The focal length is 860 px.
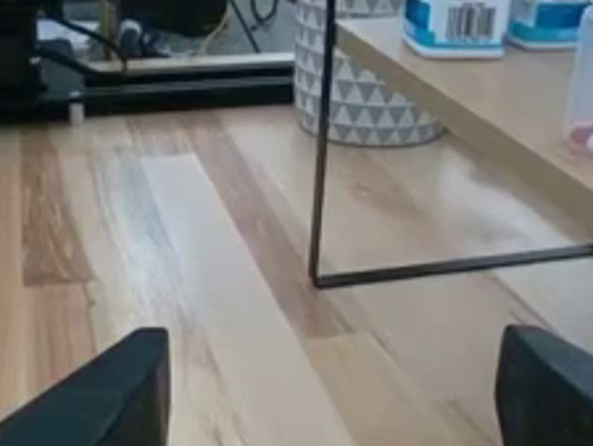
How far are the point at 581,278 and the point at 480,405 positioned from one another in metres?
0.147

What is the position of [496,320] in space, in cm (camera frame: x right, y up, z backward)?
(10.4, -5.1, -45.3)

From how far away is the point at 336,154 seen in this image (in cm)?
66.3

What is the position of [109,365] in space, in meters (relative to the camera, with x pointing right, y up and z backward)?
(-0.020, -0.015, -0.092)

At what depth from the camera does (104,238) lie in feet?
1.707

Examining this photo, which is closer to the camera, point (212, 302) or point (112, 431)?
point (112, 431)

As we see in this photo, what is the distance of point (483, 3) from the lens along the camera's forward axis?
13.89 inches

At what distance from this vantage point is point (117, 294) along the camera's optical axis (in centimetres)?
46.2

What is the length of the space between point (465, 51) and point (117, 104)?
42.6 centimetres

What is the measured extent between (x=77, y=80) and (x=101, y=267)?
0.298 metres

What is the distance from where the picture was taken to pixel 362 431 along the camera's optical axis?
1.207 feet

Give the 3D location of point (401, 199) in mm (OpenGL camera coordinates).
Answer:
(71, 16, -589)

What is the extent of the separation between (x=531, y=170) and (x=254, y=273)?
0.816 feet

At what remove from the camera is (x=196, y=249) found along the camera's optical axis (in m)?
0.511

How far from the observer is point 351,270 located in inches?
19.58

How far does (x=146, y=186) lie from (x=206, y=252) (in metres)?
0.106

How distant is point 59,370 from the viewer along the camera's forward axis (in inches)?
15.65

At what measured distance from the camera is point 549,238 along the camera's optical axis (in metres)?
0.542

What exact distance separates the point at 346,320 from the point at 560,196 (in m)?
0.211
